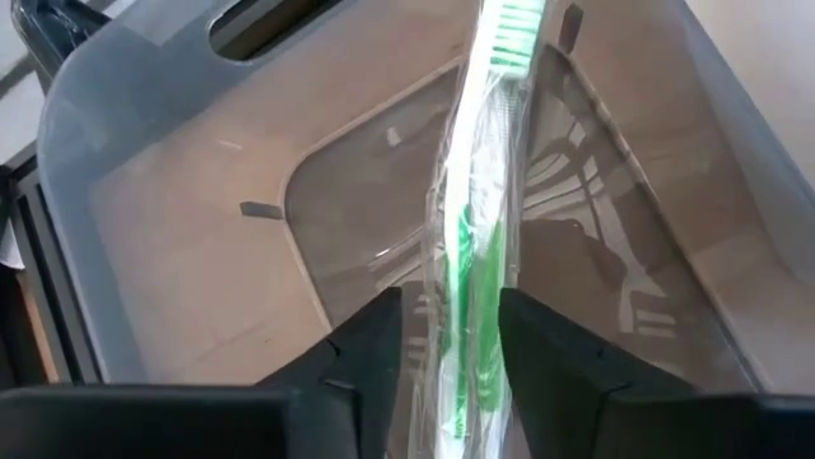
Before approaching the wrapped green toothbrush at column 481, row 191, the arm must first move 0.009 metres right and 0.027 metres up.
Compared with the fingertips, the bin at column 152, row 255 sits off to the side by 0.126 metres left.
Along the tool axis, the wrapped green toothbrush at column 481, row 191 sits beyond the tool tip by 0.014 metres.
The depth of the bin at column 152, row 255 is 0.183 metres.
